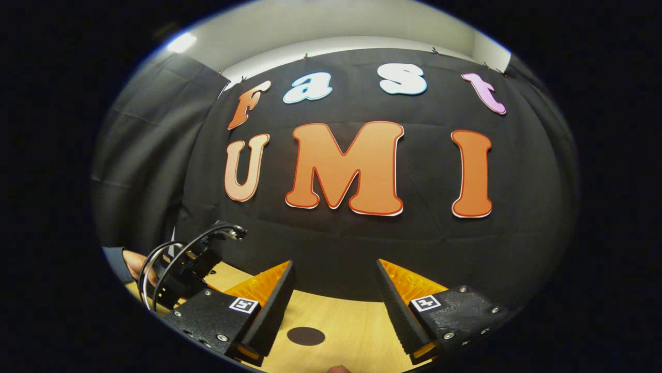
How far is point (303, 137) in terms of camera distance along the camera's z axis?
499 mm

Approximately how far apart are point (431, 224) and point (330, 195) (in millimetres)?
286

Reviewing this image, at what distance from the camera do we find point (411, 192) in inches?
15.12

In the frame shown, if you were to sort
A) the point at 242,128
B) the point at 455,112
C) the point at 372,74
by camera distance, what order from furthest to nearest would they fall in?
the point at 242,128, the point at 372,74, the point at 455,112

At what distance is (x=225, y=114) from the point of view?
71.3 centimetres

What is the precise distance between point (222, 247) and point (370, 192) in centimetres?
70.7

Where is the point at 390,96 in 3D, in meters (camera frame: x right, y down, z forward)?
(0.189, -0.355, 0.435)

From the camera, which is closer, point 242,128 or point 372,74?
point 372,74

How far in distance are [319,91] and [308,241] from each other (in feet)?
1.975

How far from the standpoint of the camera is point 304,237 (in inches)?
18.47

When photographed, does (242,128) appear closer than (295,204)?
No

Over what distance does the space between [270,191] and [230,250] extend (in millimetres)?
385

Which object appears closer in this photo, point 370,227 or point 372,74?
point 370,227

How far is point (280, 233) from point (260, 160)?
299mm

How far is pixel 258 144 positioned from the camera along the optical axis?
0.567 meters

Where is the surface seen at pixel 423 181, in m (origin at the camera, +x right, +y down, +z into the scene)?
(0.230, -0.030, 0.377)

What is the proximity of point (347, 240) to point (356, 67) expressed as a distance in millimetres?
750

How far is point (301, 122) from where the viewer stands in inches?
20.44

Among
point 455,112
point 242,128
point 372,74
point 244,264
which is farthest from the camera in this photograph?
point 242,128

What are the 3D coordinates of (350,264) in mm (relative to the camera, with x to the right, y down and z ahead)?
(48, 232, 422)

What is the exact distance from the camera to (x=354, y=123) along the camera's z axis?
45.8 cm

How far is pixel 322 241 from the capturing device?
45.1 cm

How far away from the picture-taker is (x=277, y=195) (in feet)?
1.678
